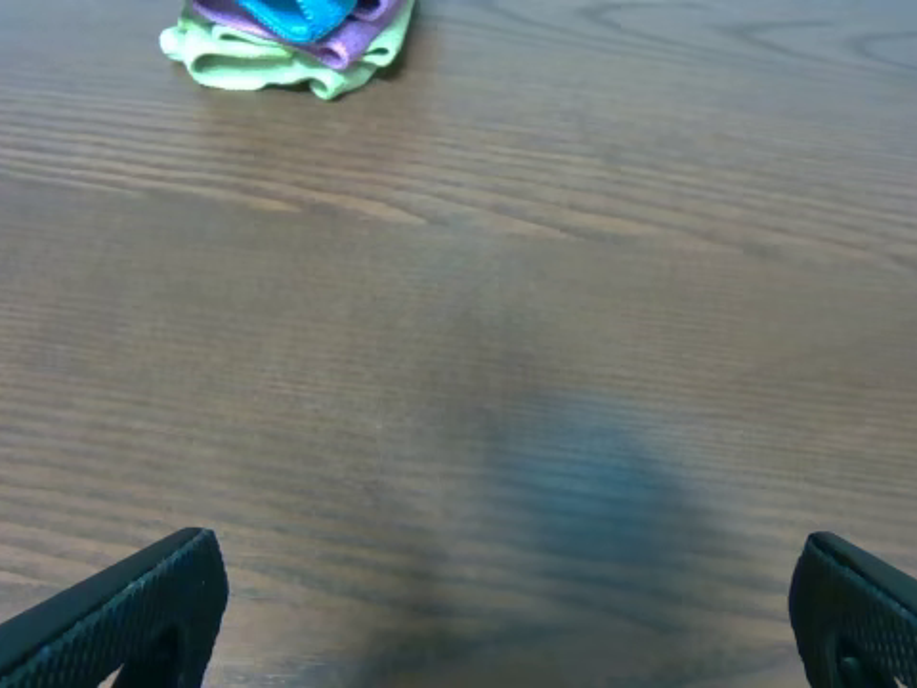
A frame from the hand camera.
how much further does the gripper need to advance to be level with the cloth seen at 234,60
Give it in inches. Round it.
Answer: approx. 12in
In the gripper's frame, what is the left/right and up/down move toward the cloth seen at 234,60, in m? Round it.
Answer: left: 0.15m and up: 0.06m
